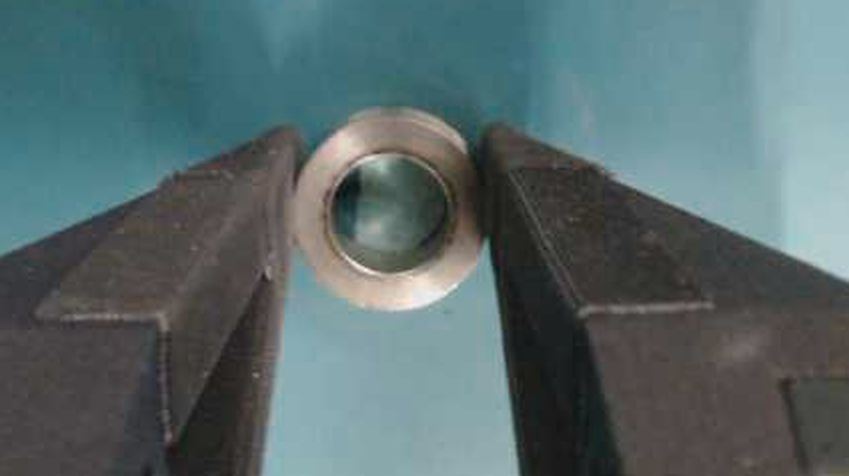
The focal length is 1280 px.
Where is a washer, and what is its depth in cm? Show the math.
Location: (387, 285)
Edge pixels: (375, 108), (393, 311)
Size in pixels = √((393 - 375)² + (311 - 108)²) = 204 px
Physical size ≈ 2.8 cm
Distance from the camera = focal length × physical size / size in pixels = 1280 × 2.8 / 204 = 17.6 cm
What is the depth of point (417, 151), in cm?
16.8
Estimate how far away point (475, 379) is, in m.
0.17
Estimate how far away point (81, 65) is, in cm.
15.4
